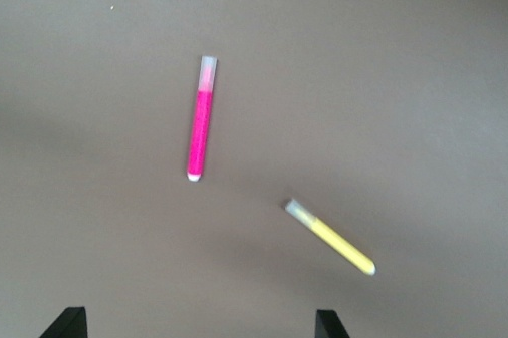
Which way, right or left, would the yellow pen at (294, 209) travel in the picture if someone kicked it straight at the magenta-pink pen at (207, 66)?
left
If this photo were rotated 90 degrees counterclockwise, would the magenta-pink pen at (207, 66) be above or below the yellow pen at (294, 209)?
below
